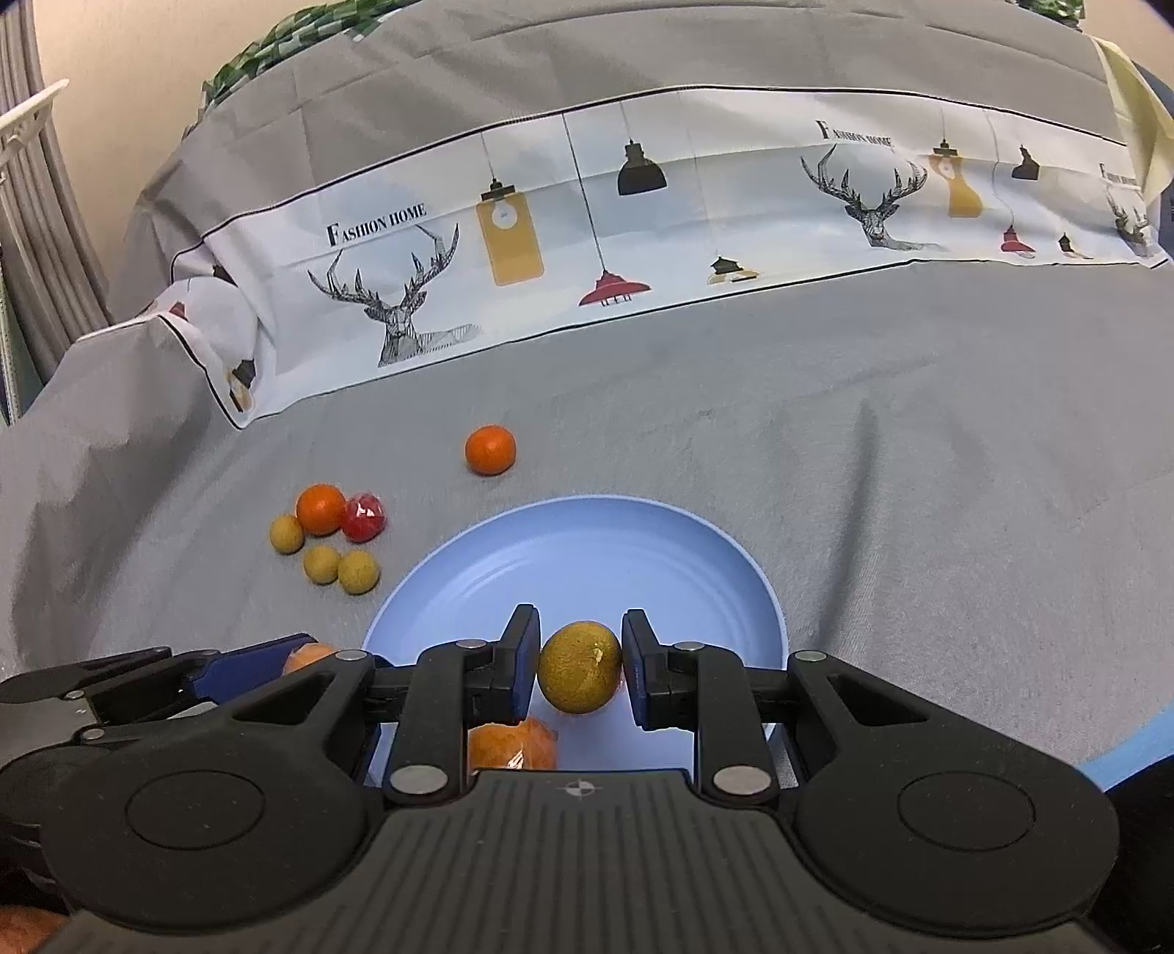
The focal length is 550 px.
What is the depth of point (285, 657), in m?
0.184
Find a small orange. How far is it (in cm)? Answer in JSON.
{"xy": [491, 452], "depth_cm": 38.5}
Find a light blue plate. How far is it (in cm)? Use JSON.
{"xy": [580, 558], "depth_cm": 30.1}
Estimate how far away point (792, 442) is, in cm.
34.7
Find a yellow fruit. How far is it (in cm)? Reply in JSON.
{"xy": [580, 664], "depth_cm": 13.3}
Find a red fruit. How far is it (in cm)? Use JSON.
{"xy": [365, 521], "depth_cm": 35.0}
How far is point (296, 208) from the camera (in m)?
0.556
